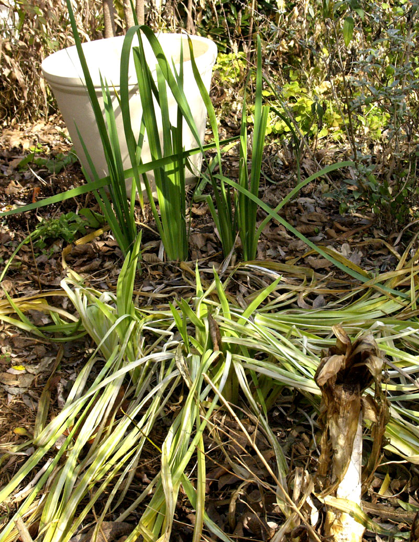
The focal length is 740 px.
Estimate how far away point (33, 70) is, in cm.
214.2
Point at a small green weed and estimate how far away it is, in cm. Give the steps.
Location: (66, 226)
Endpoints: (35, 237), (101, 215)
Size in pixels = √((101 - 35)² + (237 - 215)²) = 70 px
Physical size ≈ 15.1 cm
Depth = focal length · physical size / size in pixels = 740 · 15.1 / 70 = 159.6 cm
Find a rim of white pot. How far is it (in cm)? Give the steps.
Location: (111, 59)
Endpoints: (43, 69), (215, 47)
Size in pixels = √((215 - 43)² + (69 - 47)²) = 173 px
Physical size ≈ 39.8 cm
Depth = focal length · physical size / size in pixels = 740 · 39.8 / 173 = 170.2 cm
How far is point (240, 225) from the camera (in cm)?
142.2
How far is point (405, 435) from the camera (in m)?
1.172
